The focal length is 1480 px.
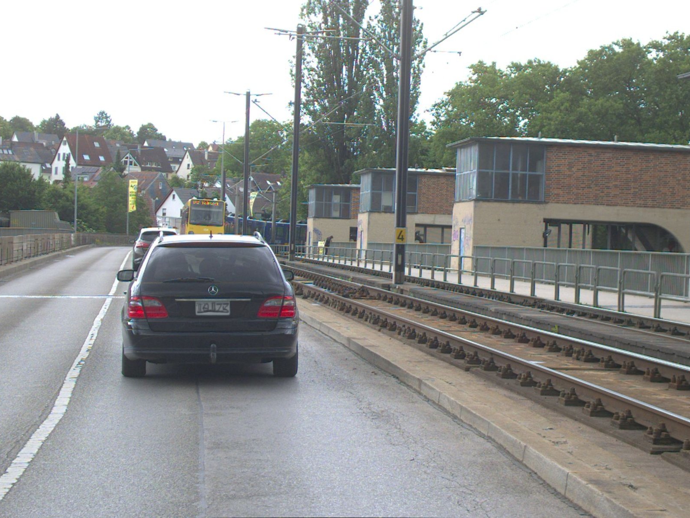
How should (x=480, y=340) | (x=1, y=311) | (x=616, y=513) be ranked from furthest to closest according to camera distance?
(x=1, y=311) → (x=480, y=340) → (x=616, y=513)

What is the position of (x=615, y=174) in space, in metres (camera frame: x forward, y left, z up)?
(59.43, -10.82, 3.38)

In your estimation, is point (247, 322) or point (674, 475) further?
point (247, 322)

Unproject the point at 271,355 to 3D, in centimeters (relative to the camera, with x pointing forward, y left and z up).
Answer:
(1369, 68, -88)

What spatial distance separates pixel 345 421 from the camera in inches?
473

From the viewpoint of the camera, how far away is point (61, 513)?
26.0 feet

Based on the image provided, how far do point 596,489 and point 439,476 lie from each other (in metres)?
1.54

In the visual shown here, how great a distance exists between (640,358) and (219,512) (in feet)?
28.7

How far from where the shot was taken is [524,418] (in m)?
11.1

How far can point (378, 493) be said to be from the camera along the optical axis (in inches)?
344

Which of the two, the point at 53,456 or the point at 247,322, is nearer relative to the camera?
the point at 53,456

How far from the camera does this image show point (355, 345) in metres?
18.9

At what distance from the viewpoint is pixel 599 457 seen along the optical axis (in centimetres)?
926

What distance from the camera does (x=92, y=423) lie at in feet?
38.0

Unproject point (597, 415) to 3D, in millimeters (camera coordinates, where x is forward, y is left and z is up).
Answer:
(11606, -1977, -1214)

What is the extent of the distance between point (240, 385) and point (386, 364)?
8.04 ft

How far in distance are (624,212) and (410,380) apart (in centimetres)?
4604

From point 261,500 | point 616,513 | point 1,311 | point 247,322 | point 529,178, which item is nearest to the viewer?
point 616,513

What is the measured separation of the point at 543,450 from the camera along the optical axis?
378 inches

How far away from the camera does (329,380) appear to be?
15223mm

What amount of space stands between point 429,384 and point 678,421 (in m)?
2.72

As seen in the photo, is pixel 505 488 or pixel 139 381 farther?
pixel 139 381

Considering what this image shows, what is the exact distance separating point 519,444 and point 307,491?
1.88m
